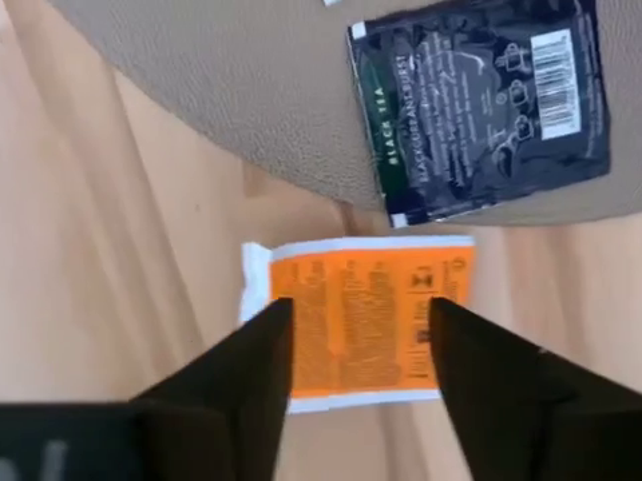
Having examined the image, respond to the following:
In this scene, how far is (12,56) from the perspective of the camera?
13.3cm

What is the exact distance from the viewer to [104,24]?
5.12 inches

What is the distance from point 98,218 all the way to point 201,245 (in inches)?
1.38

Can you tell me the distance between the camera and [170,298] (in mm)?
152

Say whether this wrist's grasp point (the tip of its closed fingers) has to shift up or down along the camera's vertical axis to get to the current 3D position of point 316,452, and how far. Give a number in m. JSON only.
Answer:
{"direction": "down", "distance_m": 0.063}

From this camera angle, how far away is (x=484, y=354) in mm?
74

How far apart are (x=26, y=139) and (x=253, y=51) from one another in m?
0.08

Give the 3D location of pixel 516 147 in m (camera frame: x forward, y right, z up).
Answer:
(0.137, 0.062, 0.030)

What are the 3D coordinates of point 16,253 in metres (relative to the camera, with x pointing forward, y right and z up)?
(0.147, -0.104, -0.004)

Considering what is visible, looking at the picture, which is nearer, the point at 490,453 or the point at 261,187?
the point at 490,453

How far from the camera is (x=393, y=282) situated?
144mm

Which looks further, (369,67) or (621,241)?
(621,241)

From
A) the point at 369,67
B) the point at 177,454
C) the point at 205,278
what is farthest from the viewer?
the point at 205,278

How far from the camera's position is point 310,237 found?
0.486 feet

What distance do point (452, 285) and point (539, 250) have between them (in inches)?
1.37

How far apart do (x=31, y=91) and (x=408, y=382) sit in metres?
0.16

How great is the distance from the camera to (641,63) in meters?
0.14

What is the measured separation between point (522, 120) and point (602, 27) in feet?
0.13

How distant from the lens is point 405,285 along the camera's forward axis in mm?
144

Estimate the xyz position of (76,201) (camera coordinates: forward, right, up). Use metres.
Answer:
(0.143, -0.081, 0.013)

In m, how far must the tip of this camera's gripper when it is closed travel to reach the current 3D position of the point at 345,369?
0.05

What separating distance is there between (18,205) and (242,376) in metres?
0.12

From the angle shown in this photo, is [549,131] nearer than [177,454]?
No

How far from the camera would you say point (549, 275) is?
0.504 feet

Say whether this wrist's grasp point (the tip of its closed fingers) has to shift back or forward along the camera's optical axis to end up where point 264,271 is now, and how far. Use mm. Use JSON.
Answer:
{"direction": "forward", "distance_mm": 33}

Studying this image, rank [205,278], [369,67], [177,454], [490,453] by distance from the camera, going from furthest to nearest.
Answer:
[205,278], [369,67], [490,453], [177,454]

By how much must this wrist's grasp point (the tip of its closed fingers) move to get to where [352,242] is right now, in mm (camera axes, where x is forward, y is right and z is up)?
(31, -1, 19)
